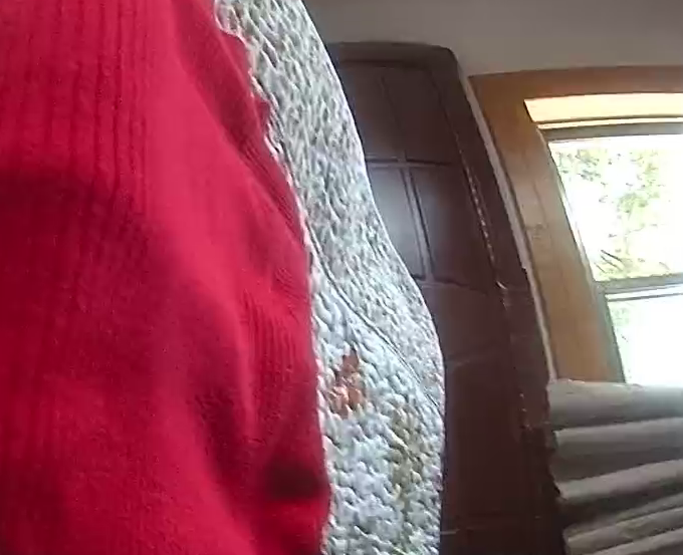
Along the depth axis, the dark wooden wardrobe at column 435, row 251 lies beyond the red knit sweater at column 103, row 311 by 4.5 feet.
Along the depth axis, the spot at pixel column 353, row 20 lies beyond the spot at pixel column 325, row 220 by 4.8 feet.
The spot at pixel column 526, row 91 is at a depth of 5.8 feet.
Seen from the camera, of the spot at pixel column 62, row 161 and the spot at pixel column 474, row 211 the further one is the spot at pixel column 474, row 211.
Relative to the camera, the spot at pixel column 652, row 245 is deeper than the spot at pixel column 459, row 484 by 1.5 feet.
